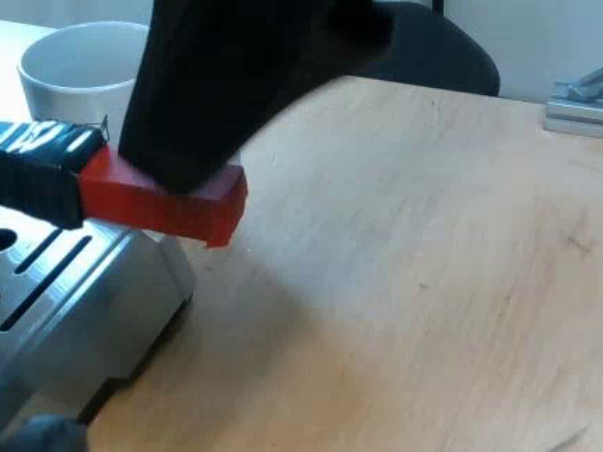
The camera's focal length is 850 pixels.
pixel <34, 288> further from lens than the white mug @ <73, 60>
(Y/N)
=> N
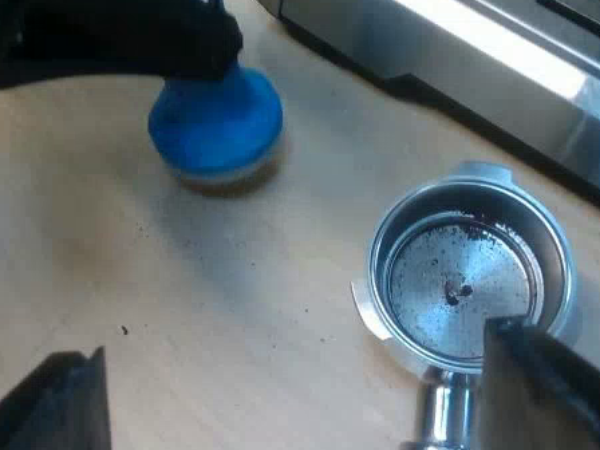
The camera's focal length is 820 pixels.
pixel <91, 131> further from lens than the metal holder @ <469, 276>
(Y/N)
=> Y
